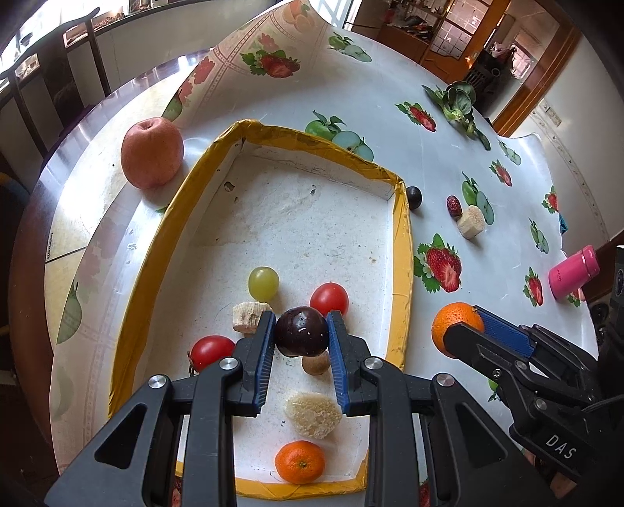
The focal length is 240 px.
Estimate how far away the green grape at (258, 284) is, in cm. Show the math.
Actual size ≈ 2.3 cm
Edge pixels: (248, 284), (278, 284)
Apparent size = 278 − 248 = 30 px
Depth = focal length × actual size ÷ apparent size = 240 × 2.3 ÷ 30 = 18.4 cm
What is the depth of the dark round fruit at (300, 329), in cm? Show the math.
Actual size ≈ 2.4 cm
Edge pixels: (300, 306), (302, 355)
Apparent size = √((302 − 300)² + (355 − 306)²) = 49 px
Depth = focal length × actual size ÷ apparent size = 240 × 2.4 ÷ 49 = 11.8 cm
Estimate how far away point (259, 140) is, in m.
0.221
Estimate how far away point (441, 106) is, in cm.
35.7
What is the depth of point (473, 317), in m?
0.112
